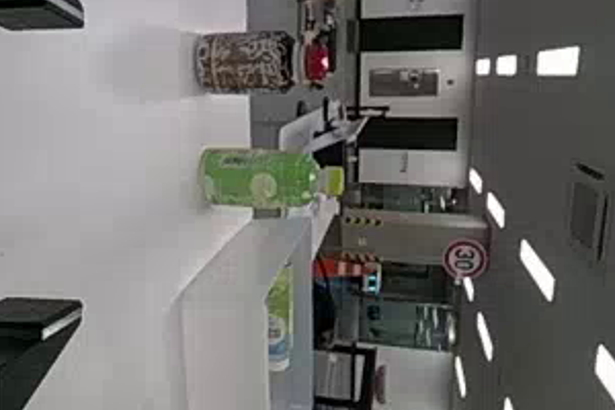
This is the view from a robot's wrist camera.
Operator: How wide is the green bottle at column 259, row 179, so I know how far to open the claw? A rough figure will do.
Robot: 6 cm.
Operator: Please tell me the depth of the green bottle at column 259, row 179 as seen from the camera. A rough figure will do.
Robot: 46 cm.
